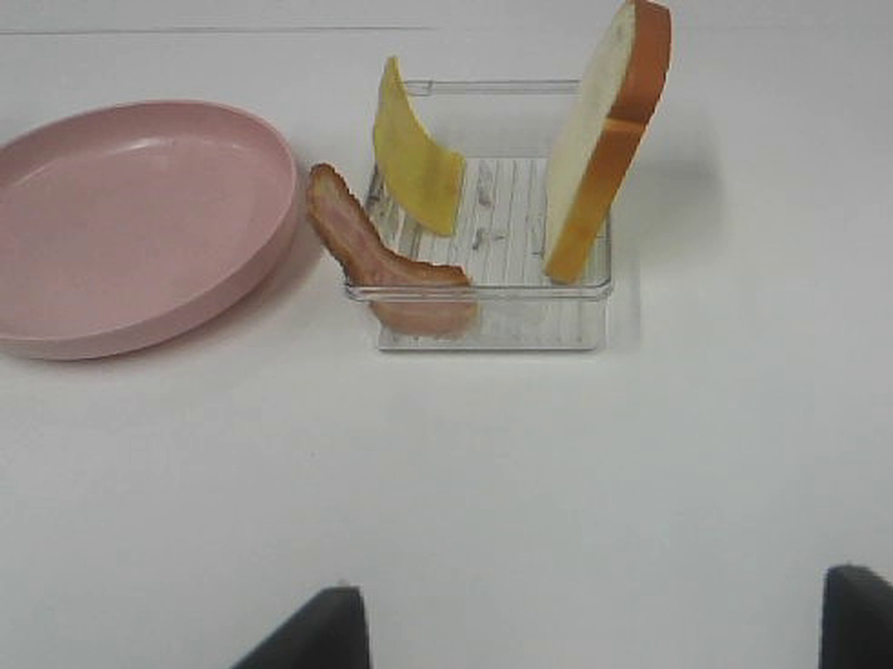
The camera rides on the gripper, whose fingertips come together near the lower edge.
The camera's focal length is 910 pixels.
Operator check: the slice at [624, 77] left or right of TCP?
1) left
2) right
2
Please estimate how far the slice at [624, 77] lies ahead of the gripper tips along its pointing axis.
1) 21 centimeters
2) 9 centimeters
3) 13 centimeters
4) 32 centimeters
4
